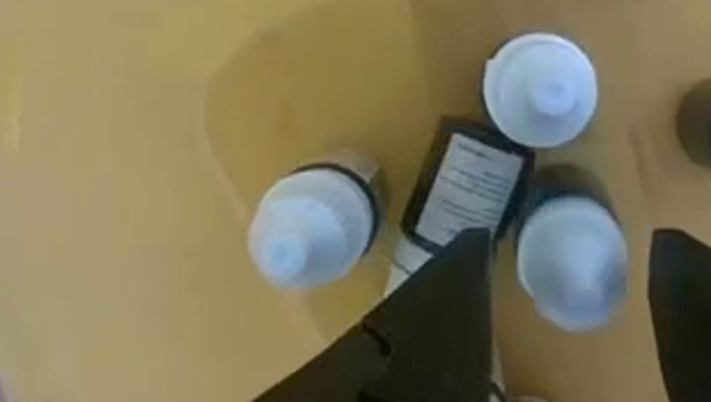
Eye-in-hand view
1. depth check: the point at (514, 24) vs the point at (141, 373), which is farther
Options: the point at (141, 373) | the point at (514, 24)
the point at (141, 373)
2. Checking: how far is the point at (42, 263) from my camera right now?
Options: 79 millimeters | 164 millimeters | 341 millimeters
164 millimeters
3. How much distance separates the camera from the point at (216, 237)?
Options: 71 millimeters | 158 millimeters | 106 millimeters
158 millimeters
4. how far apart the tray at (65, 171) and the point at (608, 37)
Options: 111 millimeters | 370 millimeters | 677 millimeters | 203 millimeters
111 millimeters
